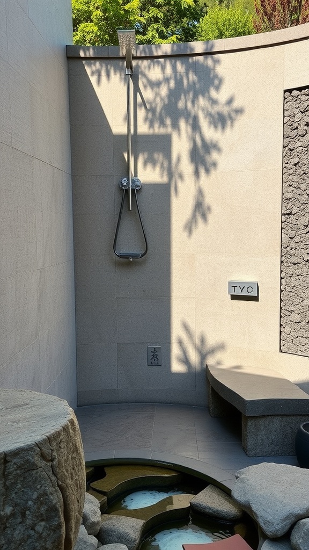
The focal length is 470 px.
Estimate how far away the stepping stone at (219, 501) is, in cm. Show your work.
Edge pixels: (193, 496), (241, 516)
Physical size ~ 24.4 cm
Size in pixels = sqrt((241 - 193)**2 + (516 - 496)**2) = 52 px
Distance = focal length * physical size / size in pixels = 470 * 24.4 / 52 = 220.5 cm
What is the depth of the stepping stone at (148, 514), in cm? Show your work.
Edge pixels: (111, 514), (190, 494)
Physical size ~ 38.5 cm
Size in pixels = sqrt((190 - 111)**2 + (514 - 494)**2) = 81 px
Distance = focal length * physical size / size in pixels = 470 * 38.5 / 81 = 223.4 cm
